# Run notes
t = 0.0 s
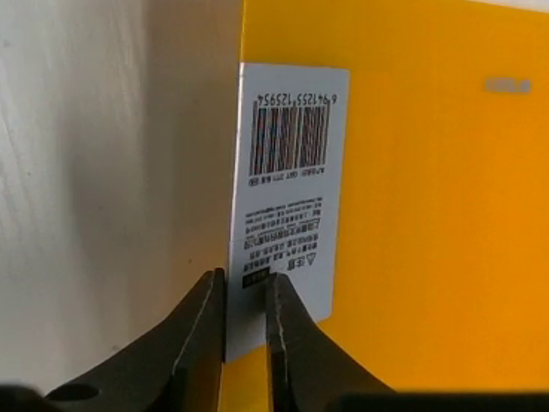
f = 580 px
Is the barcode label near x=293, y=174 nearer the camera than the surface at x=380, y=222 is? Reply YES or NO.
YES

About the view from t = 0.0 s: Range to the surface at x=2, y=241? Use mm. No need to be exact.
171

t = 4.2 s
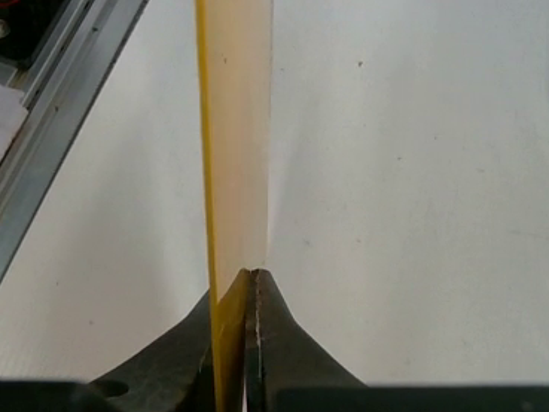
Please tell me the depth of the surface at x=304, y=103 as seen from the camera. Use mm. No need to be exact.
534

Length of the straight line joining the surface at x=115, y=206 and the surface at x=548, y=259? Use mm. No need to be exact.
376

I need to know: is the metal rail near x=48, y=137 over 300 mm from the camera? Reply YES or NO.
YES

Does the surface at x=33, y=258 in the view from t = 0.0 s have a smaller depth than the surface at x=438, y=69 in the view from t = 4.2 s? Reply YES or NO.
YES

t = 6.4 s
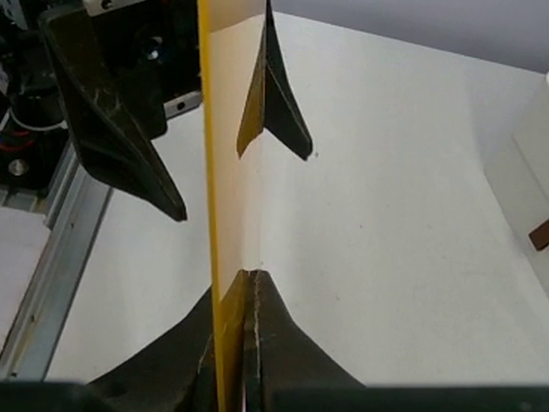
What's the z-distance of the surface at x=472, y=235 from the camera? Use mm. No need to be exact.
655

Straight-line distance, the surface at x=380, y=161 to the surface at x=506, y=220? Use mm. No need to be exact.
161

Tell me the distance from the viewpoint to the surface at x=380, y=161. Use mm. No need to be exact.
699

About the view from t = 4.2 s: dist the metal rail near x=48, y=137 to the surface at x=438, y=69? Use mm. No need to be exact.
375

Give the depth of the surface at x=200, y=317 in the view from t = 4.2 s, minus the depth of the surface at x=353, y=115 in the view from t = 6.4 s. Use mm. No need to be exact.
-627

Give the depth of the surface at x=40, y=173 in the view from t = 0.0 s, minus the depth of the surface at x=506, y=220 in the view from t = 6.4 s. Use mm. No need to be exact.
-506

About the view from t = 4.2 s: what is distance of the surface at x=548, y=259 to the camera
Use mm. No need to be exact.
517

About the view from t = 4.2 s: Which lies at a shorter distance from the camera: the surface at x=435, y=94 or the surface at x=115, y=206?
surface at x=115, y=206

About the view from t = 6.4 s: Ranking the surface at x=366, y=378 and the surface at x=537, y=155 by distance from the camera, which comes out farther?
surface at x=537, y=155

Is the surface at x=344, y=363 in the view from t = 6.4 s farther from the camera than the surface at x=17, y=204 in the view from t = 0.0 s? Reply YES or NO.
YES

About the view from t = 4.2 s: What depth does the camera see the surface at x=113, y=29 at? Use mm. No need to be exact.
534

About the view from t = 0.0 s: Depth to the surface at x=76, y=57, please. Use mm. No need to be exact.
165

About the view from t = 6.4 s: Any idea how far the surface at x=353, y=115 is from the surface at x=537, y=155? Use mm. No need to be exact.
224

